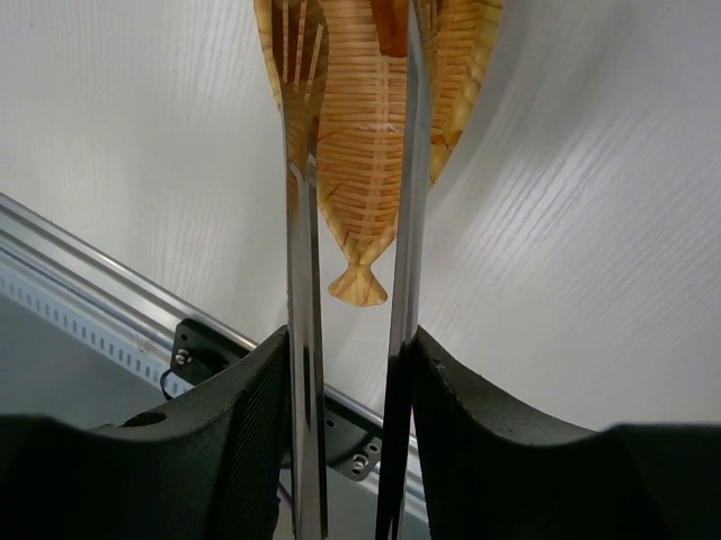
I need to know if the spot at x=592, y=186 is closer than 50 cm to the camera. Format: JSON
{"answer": true}
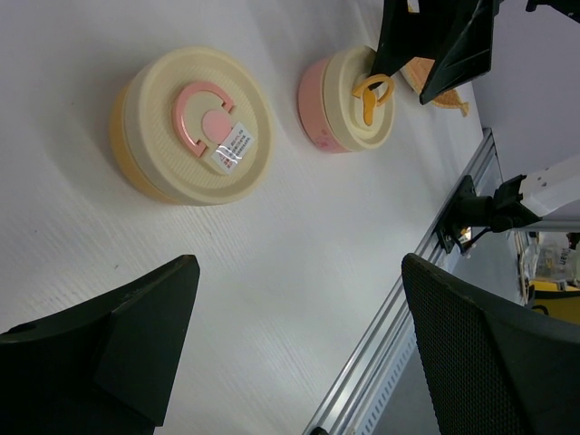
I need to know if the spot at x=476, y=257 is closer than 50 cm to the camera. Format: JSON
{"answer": false}
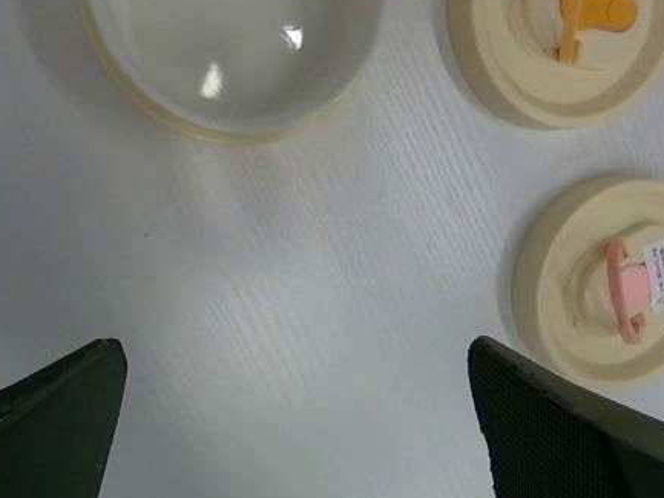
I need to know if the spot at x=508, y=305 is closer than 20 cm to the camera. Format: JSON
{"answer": false}
